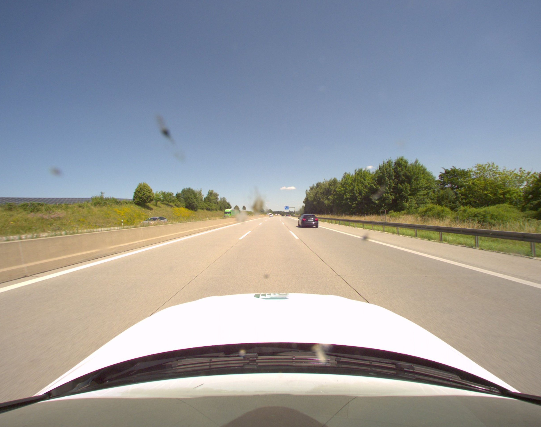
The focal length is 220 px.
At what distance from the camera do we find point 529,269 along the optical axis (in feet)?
18.7

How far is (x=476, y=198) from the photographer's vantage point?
135 ft

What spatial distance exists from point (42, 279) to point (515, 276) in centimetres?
1122

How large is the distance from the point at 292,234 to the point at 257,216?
2293 inches

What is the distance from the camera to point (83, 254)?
704cm

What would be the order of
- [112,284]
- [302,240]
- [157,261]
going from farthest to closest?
[302,240], [157,261], [112,284]

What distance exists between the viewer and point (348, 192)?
161ft

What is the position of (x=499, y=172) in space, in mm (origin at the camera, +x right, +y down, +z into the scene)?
(36096, -6387, 34294)

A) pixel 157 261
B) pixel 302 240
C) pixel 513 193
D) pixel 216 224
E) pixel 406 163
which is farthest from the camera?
pixel 406 163

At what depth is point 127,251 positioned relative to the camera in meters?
9.04

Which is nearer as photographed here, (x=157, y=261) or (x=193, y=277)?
(x=193, y=277)

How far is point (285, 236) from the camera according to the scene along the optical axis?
14.4 meters

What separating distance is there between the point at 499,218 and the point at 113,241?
26.3 m

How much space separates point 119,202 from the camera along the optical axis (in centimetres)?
5272

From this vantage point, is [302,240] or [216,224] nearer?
[302,240]

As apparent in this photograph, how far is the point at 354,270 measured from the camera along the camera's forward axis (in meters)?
5.77

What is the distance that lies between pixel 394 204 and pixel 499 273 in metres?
38.7

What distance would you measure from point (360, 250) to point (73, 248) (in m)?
9.93

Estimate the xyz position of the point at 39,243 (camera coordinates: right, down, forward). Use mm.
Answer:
(-6318, 814, 5838)

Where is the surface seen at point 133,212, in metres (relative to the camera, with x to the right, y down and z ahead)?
(-32.29, -0.23, 50.35)

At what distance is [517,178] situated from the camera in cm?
3352

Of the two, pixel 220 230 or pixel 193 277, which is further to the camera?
pixel 220 230

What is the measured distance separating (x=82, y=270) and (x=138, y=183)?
206 ft
